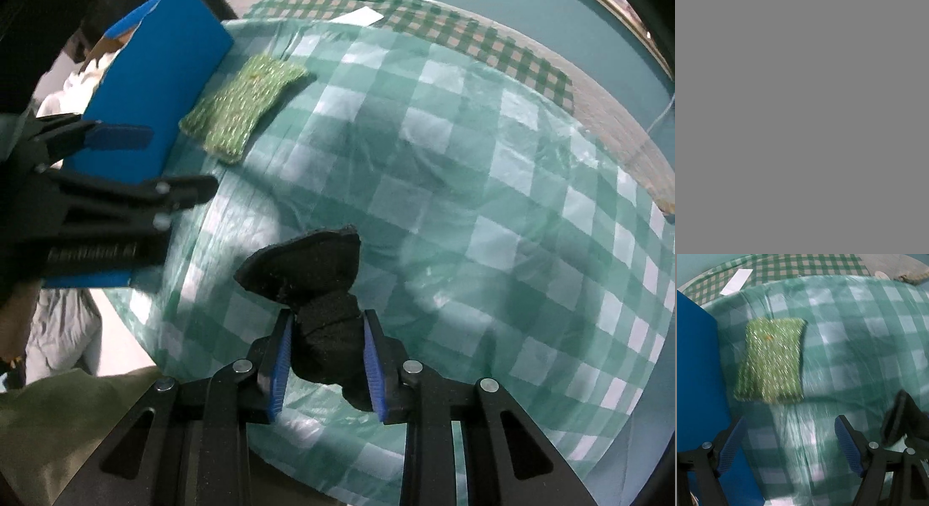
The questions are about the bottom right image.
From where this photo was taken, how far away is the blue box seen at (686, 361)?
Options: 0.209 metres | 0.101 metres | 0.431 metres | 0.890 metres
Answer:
0.101 metres
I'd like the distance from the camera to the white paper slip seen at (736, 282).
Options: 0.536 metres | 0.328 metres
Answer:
0.536 metres
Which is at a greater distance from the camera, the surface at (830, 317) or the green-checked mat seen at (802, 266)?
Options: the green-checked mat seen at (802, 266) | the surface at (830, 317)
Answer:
the green-checked mat seen at (802, 266)
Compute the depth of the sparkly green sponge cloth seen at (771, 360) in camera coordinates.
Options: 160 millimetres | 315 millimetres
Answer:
160 millimetres
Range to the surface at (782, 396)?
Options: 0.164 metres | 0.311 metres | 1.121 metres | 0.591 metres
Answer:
0.164 metres
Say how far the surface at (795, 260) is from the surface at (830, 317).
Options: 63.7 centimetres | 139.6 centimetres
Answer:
63.7 centimetres
